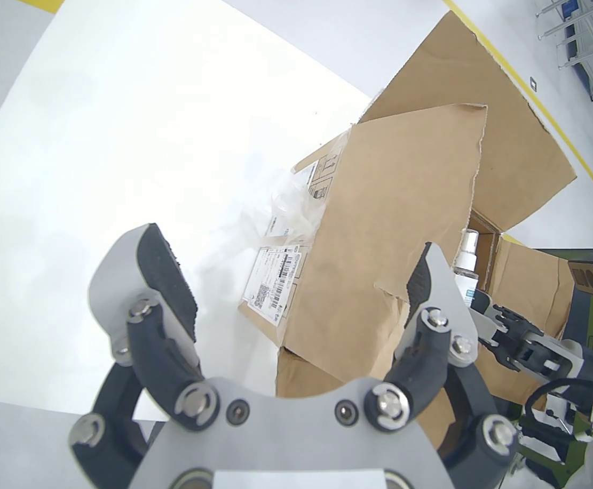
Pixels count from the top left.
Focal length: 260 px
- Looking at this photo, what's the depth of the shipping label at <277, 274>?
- 28.7cm
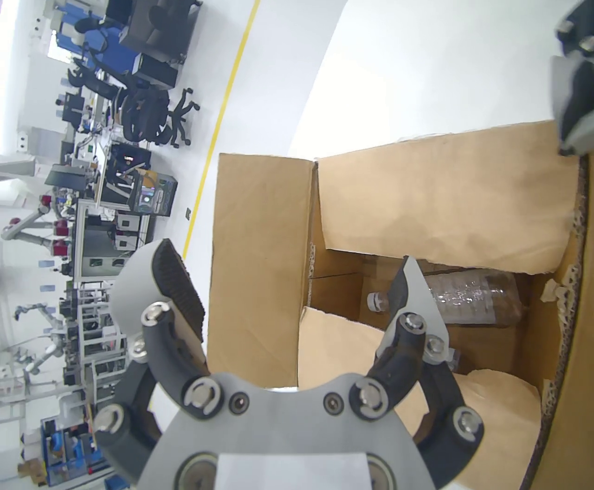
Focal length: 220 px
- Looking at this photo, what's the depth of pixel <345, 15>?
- 44.0cm
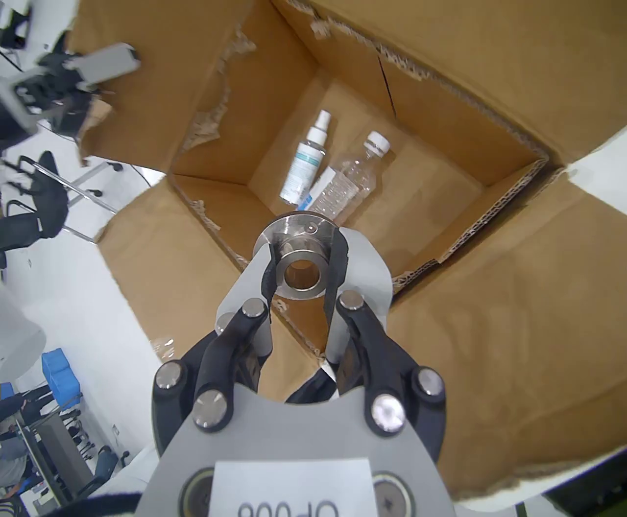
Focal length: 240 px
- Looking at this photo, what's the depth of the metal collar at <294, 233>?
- 12.6cm
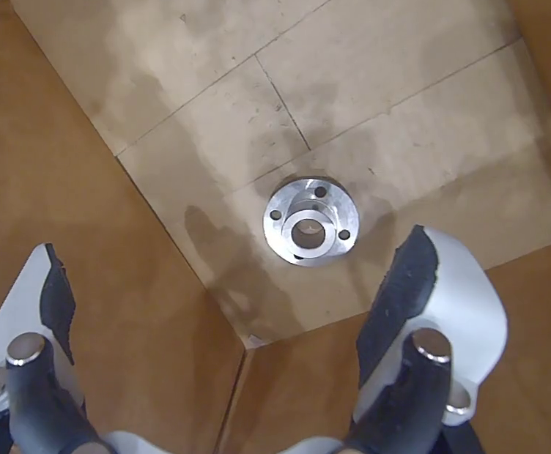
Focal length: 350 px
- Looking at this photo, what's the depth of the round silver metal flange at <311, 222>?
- 21.9cm
